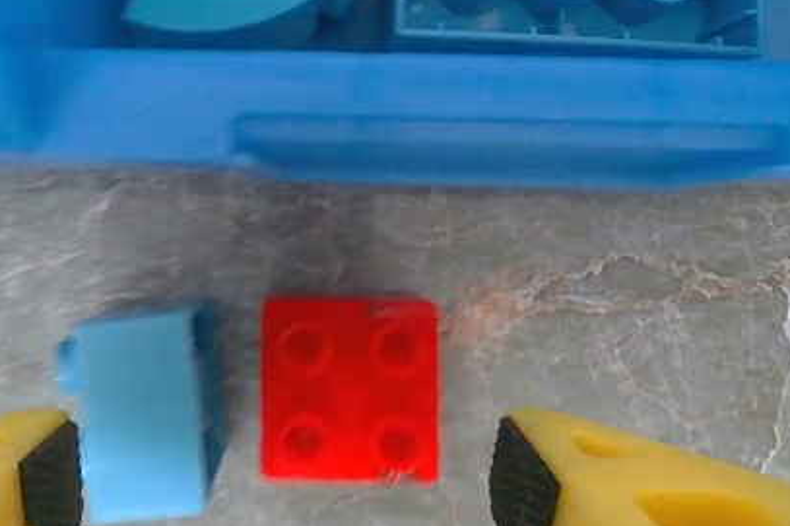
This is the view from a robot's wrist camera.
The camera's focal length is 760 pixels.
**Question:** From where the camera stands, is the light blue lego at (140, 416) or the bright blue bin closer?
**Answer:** The bright blue bin.

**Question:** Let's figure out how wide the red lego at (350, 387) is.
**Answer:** 3.1 cm.

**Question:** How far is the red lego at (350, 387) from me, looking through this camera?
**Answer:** 13.2 cm.

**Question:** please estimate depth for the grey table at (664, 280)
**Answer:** 15.3 cm.

